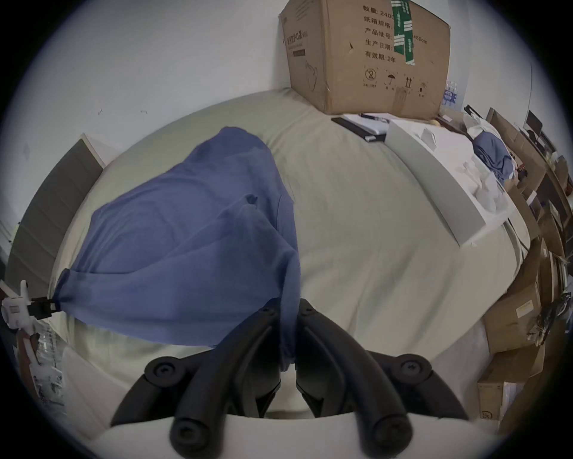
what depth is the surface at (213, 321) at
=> 14.6 cm or so.
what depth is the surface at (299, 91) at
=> 63.6 cm or so.
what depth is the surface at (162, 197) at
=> 26.7 cm or so.
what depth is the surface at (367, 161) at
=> 28.1 cm or so.
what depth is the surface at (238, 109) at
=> 57.2 cm or so.
